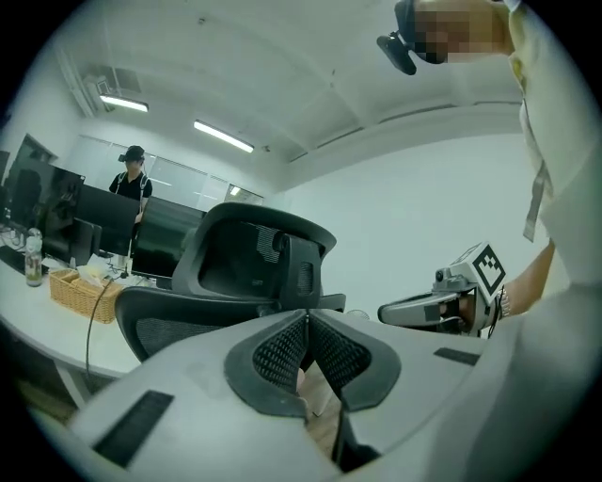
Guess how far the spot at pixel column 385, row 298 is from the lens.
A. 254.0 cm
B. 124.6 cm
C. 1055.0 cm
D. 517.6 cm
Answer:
B. 124.6 cm
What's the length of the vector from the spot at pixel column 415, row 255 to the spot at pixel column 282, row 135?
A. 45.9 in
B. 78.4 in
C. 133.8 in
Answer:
C. 133.8 in
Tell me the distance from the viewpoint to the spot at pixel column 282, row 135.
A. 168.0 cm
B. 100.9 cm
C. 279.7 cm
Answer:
C. 279.7 cm
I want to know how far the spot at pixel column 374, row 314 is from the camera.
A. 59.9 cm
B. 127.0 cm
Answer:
B. 127.0 cm
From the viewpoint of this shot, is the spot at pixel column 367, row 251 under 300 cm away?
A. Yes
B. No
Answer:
A. Yes
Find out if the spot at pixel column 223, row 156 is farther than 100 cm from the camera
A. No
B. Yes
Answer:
B. Yes
